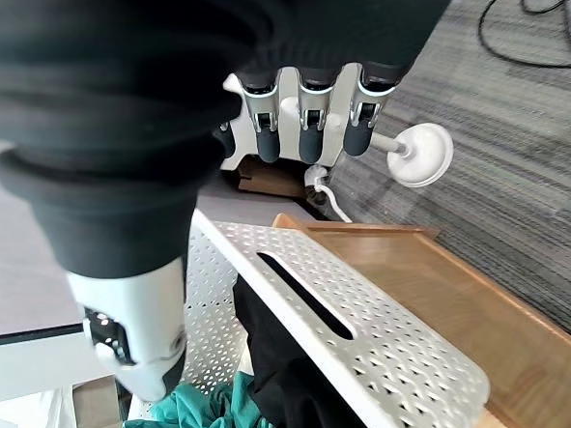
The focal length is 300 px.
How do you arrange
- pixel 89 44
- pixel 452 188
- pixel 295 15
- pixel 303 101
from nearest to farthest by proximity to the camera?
1. pixel 89 44
2. pixel 295 15
3. pixel 303 101
4. pixel 452 188

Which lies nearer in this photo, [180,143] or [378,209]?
[180,143]

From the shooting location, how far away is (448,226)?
64.3 cm

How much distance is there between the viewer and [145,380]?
0.238 feet

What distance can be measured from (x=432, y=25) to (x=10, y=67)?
3.12 inches

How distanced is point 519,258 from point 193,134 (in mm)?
665

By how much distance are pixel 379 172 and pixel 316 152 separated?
24.60 inches

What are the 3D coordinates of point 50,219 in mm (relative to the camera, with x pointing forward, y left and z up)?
(48, 38, -1)

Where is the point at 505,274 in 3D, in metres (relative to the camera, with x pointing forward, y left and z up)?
(0.563, -0.402, -0.112)

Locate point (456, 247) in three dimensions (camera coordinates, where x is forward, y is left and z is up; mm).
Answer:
(631, -349, -70)

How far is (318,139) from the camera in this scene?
190 mm

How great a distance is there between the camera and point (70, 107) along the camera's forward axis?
4.2 cm

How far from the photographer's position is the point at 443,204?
65.3 centimetres

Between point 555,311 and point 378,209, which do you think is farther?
point 378,209

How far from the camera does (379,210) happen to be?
775mm

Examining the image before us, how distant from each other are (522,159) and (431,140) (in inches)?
6.75

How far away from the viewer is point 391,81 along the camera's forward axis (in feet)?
0.393

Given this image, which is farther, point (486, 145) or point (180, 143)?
point (486, 145)

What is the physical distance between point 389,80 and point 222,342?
1.135ft

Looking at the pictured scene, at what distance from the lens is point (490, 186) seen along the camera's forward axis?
59.5cm

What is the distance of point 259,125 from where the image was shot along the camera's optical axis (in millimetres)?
161

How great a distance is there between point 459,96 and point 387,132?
165 mm

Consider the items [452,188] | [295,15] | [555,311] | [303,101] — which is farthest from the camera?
[452,188]
